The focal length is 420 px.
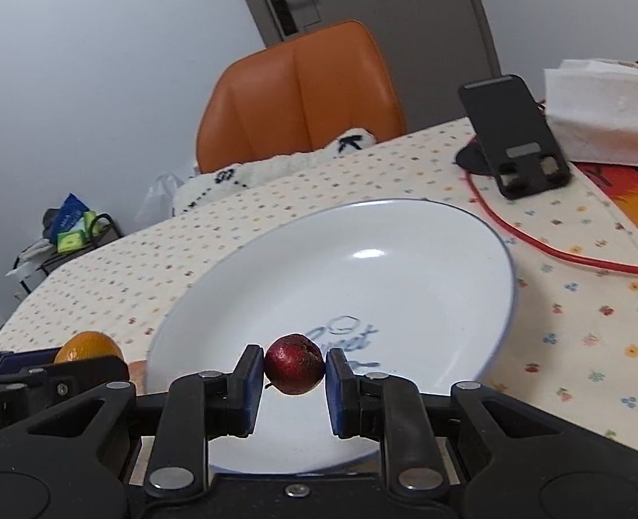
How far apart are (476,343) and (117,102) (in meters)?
1.855

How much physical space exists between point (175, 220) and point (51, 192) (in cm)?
173.1

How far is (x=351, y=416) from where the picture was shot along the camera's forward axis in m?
0.095

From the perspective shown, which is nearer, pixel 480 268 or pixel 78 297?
pixel 480 268

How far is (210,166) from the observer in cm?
86.6

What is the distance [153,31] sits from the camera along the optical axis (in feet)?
4.781

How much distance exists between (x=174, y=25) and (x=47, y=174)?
979 mm

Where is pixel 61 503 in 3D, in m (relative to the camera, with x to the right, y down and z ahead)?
(-0.035, 0.034, 0.044)

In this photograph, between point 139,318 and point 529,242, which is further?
point 139,318

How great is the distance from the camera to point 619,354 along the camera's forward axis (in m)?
0.158

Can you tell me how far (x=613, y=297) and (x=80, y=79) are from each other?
6.510 ft

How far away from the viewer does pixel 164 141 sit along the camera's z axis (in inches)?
67.25

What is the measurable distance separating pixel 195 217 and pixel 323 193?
0.621 feet

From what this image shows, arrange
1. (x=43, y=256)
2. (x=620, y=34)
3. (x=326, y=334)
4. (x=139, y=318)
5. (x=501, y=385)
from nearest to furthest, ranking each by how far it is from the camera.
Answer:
(x=501, y=385) < (x=326, y=334) < (x=139, y=318) < (x=620, y=34) < (x=43, y=256)

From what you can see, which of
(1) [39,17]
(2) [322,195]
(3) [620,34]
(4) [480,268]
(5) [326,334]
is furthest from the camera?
(1) [39,17]

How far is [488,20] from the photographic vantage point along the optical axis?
1397 mm

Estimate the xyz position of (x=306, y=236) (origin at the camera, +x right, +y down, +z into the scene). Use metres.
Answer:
(-0.009, -0.016, 0.299)

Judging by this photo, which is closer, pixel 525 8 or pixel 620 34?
pixel 620 34

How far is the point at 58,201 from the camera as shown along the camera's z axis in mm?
1840

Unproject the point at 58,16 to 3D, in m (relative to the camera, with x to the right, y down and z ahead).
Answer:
(-1.122, -1.066, 1.373)

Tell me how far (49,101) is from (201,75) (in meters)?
0.767

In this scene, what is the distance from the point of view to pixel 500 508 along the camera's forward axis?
0.048 metres

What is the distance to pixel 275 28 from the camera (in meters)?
1.463
